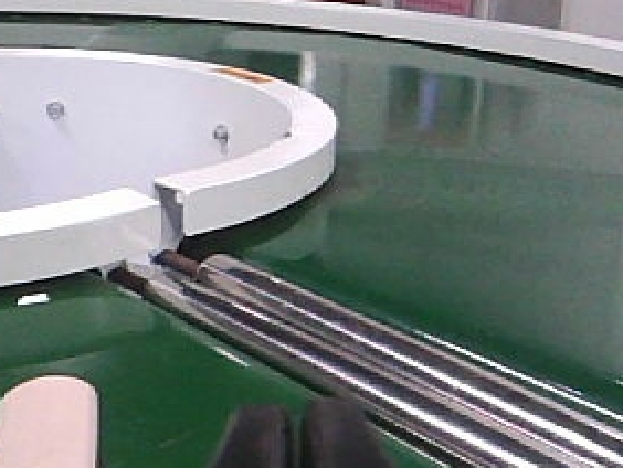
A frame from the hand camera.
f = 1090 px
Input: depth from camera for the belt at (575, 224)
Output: 810 millimeters or so.
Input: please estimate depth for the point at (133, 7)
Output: It's roughly 1677 millimeters from the lens.
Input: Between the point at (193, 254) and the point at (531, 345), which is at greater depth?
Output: The point at (193, 254).
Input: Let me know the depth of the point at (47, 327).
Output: Its depth is about 597 millimeters.
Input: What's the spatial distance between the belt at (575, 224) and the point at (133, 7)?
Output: 1043 millimeters or so.
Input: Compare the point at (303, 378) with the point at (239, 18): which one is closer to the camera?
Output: The point at (303, 378), by the look of it.
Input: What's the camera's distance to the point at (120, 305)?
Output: Depth: 630 millimeters.
